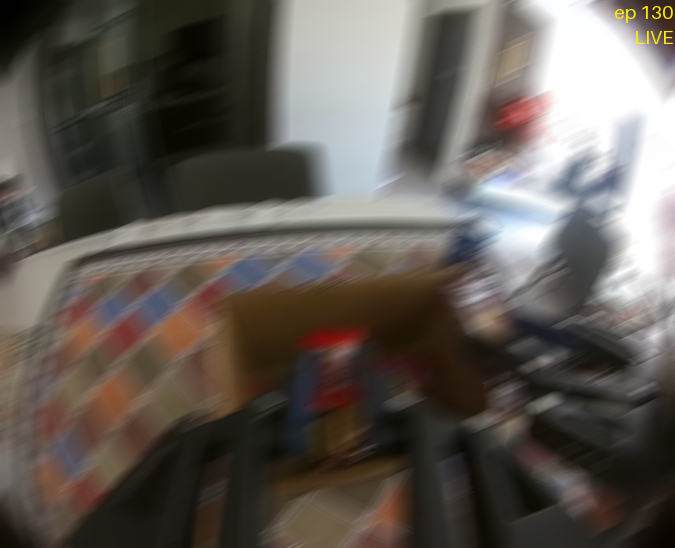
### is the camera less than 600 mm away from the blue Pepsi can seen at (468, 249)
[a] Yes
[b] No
[a]

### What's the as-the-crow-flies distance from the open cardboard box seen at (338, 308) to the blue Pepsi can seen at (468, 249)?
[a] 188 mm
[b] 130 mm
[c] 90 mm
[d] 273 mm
[d]

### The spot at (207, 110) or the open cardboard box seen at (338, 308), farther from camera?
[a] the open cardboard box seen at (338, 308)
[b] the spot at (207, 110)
[b]

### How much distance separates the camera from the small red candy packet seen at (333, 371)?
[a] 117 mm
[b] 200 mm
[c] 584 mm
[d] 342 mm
[a]

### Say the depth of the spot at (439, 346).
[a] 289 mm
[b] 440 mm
[a]

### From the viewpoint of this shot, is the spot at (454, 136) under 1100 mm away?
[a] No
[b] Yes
[a]

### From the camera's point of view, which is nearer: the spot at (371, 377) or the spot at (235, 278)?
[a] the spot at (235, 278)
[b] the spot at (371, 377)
[b]

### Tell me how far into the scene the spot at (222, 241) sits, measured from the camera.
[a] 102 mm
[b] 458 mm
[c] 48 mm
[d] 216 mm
[b]

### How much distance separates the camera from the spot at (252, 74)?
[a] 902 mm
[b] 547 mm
[a]

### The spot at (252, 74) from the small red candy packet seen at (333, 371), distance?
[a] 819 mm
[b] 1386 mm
[b]

